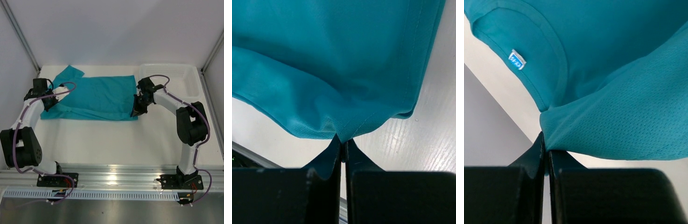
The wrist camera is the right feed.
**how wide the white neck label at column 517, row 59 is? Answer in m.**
Around 0.028 m

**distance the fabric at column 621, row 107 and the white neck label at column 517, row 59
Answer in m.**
Around 0.203 m

